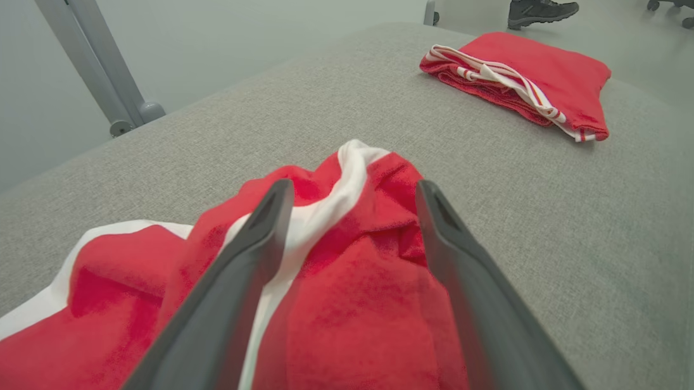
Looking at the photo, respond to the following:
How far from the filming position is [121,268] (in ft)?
0.488

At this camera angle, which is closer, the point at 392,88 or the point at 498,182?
the point at 498,182

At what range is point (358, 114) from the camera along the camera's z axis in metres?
0.299

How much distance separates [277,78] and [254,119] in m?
0.082

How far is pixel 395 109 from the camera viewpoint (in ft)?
1.008

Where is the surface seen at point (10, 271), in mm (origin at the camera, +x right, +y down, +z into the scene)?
(-201, 46, 176)

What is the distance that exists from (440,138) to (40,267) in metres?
0.300

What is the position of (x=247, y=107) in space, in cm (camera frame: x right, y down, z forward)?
(-10.0, -8.9, 30.7)

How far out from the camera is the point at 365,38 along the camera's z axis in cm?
42.7

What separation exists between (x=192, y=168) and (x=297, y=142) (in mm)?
86

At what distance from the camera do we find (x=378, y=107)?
0.308 m

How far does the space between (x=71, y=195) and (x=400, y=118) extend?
272mm

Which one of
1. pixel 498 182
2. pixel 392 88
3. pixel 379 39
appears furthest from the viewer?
pixel 379 39

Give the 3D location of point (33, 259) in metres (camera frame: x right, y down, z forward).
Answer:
(-0.190, 0.040, 0.180)

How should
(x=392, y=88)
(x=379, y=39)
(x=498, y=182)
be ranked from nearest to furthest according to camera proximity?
(x=498, y=182) < (x=392, y=88) < (x=379, y=39)

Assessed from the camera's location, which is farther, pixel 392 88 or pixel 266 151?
pixel 392 88

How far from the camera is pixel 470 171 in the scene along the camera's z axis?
25.1 centimetres

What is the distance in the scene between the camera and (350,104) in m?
0.310

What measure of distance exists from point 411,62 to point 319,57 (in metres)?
0.117

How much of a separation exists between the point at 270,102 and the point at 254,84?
45 millimetres

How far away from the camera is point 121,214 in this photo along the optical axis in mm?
202

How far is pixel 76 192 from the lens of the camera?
213mm
